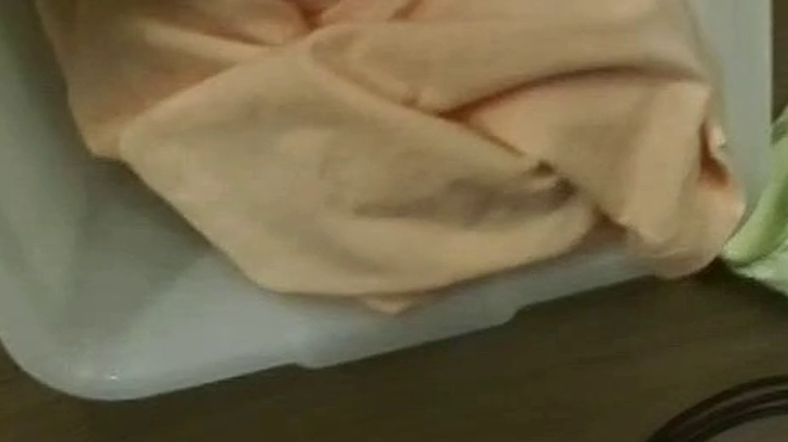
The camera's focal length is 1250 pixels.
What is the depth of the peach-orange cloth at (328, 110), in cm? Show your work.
Actual size ≈ 19.5 cm
Edges: (123, 159), (690, 25)
Apparent size = √((690 − 123)² + (159 − 25)²) = 583 px
Distance from the camera = focal length × actual size ÷ apparent size = 1250 × 19.5 ÷ 583 = 41.8 cm
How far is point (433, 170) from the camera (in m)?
0.392
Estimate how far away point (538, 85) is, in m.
0.389
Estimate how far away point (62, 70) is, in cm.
43.6
